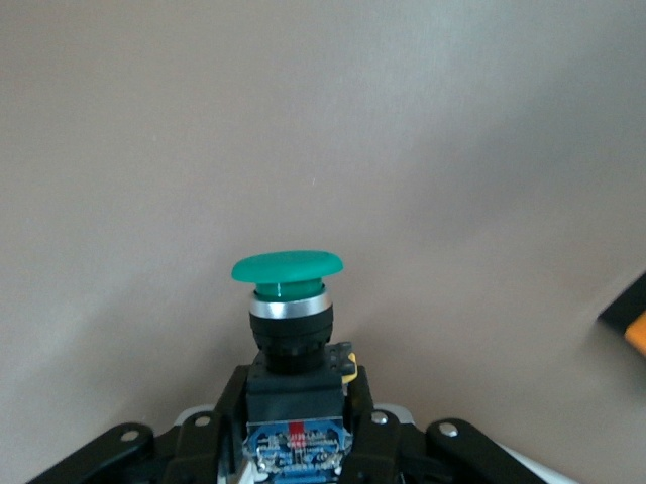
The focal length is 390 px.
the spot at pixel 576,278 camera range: 30.9 cm.
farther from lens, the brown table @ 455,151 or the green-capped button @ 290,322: The brown table.
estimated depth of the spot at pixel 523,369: 32.3 cm.
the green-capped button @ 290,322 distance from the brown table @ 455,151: 22.1 cm.
